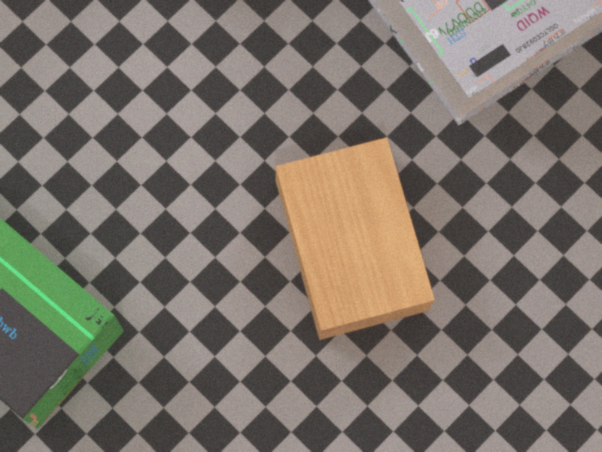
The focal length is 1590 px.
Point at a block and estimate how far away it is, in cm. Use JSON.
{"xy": [354, 238], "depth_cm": 55.9}
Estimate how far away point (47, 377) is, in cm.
53.2
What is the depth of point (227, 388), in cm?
56.8
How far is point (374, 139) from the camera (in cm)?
58.9
